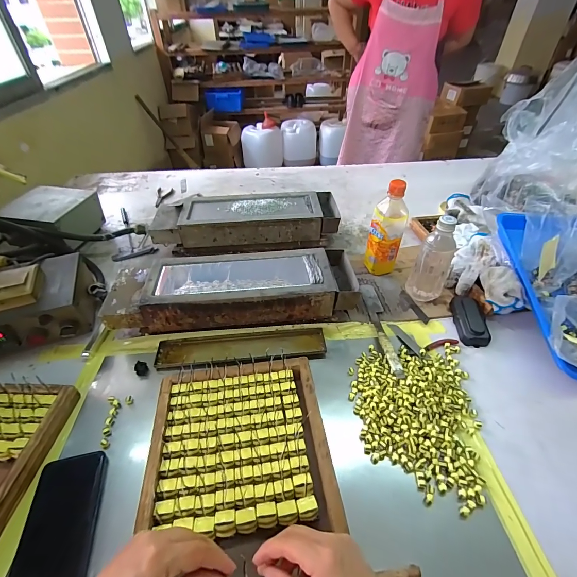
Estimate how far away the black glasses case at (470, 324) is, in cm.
59.5
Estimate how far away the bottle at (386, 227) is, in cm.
66.4
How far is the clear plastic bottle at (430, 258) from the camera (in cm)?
60.7
